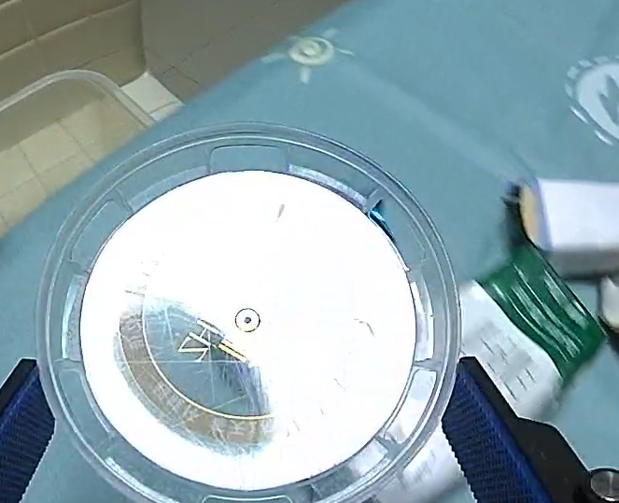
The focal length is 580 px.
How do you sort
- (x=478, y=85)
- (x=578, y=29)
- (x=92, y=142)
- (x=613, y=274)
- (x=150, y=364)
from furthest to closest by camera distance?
(x=92, y=142) > (x=578, y=29) > (x=478, y=85) > (x=613, y=274) > (x=150, y=364)

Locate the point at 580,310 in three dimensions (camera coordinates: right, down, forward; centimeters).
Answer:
(9.6, 2.1, 18.7)

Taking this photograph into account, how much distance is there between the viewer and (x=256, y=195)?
0.418 ft

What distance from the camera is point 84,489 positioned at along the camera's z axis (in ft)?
0.570

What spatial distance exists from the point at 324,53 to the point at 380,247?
19.8cm

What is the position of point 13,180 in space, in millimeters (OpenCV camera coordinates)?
(-328, -78, 578)

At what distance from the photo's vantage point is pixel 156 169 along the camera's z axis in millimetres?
126

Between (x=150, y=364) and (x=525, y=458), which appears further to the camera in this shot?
(x=150, y=364)

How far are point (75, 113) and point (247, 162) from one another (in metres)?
0.429

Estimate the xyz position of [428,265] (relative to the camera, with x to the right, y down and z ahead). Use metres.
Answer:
(0.026, 0.003, 0.126)

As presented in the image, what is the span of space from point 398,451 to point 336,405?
1.6 cm

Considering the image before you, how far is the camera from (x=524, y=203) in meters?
0.227

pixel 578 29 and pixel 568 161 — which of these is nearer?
pixel 568 161

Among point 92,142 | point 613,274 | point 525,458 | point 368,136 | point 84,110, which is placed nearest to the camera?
point 525,458

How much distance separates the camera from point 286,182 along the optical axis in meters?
0.130

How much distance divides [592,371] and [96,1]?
1.895ft

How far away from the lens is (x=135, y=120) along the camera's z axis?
1.429 feet

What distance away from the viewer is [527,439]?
0.280ft

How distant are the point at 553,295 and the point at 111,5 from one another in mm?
562

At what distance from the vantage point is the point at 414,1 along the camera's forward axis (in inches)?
13.08

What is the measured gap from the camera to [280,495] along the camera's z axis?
0.105 metres

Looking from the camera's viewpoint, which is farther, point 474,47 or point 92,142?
point 92,142

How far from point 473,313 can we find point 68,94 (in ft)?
1.401
